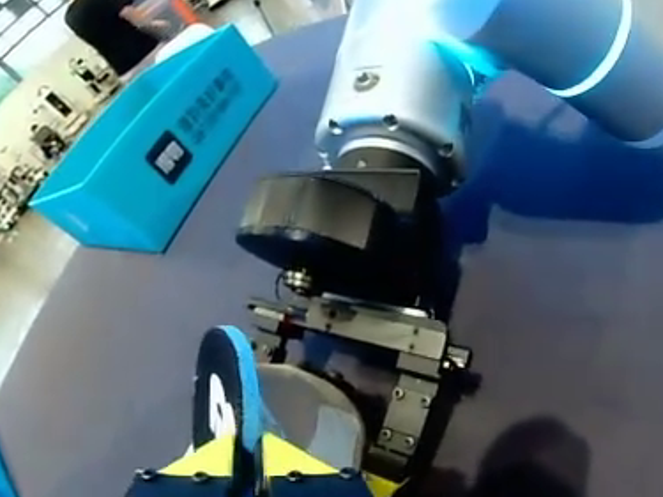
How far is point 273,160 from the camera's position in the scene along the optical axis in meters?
0.459

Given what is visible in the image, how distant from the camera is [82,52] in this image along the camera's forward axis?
6.158 meters

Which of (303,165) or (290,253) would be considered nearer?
(290,253)

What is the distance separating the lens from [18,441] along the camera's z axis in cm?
34.1

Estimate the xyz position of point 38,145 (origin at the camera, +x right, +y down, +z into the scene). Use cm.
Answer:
(-529.3, -214.9, 522.8)

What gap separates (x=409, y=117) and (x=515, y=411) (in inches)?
6.83

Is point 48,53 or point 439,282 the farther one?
point 48,53

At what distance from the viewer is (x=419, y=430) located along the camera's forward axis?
15.5 cm

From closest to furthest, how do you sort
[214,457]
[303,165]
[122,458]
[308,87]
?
[214,457], [122,458], [303,165], [308,87]

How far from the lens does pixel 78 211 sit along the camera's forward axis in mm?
418

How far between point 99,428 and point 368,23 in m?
0.440

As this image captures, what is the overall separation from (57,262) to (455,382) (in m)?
3.793

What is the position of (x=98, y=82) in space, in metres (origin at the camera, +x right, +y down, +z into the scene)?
(-5.115, -4.104, 6.858)

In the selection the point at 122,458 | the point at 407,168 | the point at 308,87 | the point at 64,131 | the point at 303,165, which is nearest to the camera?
the point at 407,168

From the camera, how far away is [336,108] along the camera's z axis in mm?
206

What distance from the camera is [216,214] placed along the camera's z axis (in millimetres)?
439

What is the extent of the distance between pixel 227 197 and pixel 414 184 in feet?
1.068

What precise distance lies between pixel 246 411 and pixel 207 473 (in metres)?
0.030

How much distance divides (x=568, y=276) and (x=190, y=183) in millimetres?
441

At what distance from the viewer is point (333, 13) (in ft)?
5.546

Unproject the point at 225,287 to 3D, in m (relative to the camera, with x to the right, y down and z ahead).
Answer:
(-0.103, 0.038, 0.353)

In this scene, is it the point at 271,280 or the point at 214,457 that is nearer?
the point at 214,457

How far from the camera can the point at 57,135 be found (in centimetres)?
575.3
